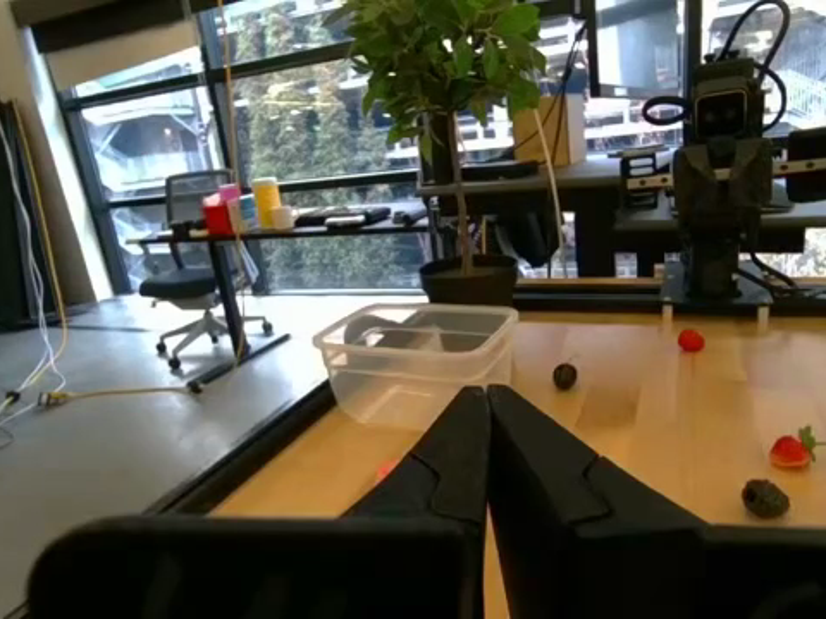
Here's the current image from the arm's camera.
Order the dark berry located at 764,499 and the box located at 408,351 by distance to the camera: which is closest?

dark berry

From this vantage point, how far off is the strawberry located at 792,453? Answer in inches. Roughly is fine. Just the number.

16

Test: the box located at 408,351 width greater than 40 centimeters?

no

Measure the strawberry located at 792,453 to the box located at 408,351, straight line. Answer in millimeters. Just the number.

293

